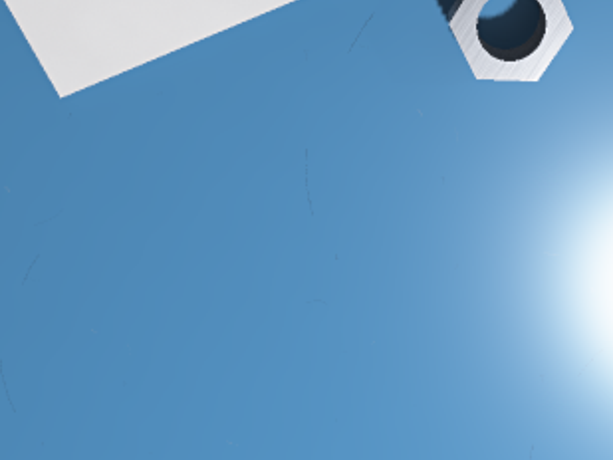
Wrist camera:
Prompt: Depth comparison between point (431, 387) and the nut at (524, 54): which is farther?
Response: I'd go with point (431, 387).

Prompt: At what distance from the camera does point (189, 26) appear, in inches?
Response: About 14 inches.

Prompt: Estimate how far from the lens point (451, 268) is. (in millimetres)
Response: Looks like 385 millimetres.

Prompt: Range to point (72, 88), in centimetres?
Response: That's 37 centimetres.

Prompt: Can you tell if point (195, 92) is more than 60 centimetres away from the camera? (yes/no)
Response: No

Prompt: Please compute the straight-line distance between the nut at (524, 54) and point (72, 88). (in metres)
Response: Around 0.17 metres, point to point.

